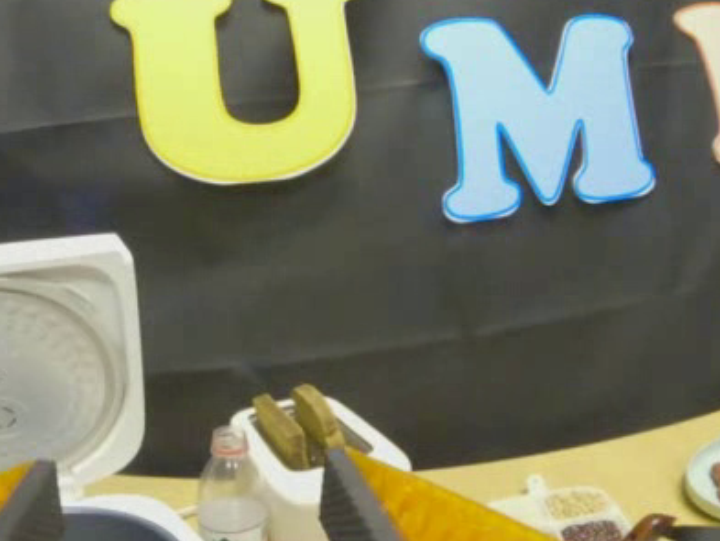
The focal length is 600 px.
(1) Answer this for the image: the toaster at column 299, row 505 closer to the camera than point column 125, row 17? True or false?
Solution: True.
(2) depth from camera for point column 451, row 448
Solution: 34.5in.
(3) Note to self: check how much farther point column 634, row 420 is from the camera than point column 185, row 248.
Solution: 5.9in.
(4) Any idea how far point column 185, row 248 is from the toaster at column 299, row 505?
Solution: 17.0in.
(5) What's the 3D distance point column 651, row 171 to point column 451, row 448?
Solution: 22.5in.
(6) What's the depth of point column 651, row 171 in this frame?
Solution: 33.8in.
